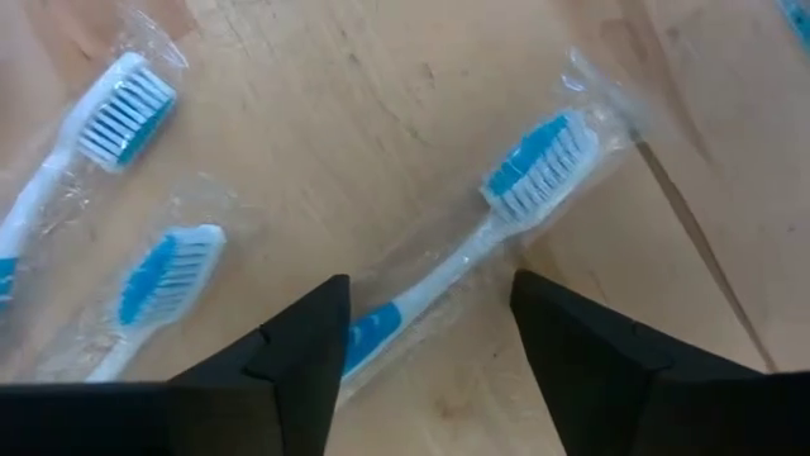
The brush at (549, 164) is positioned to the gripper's right.
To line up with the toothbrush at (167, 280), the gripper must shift left.
